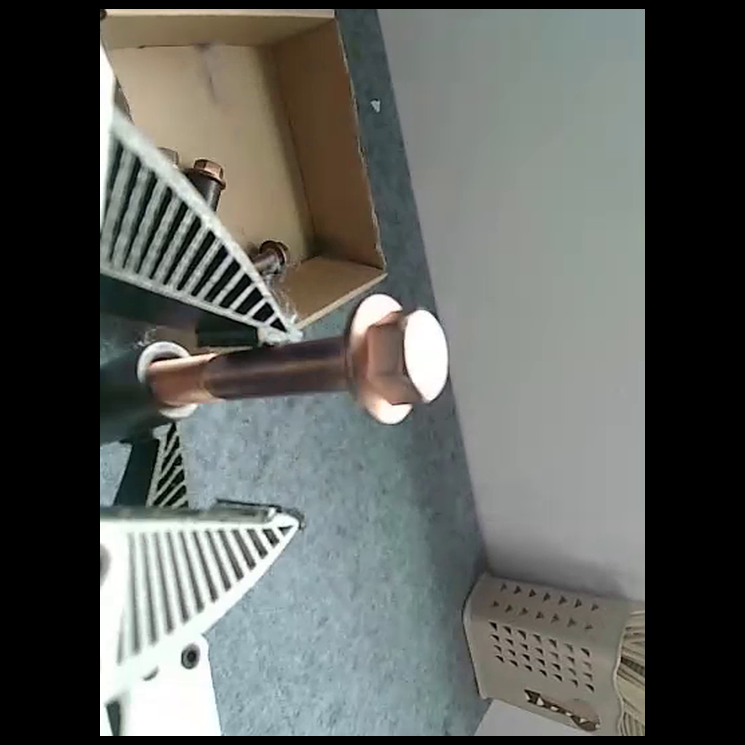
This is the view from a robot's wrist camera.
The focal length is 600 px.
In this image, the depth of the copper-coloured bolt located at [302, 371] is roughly 0.104 m.
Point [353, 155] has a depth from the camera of 0.363 m.
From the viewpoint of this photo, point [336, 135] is 0.363 m away.
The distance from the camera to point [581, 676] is 0.586 m.
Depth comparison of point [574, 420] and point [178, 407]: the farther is point [574, 420].
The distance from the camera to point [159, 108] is 0.302 m.
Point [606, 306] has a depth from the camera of 0.476 m.
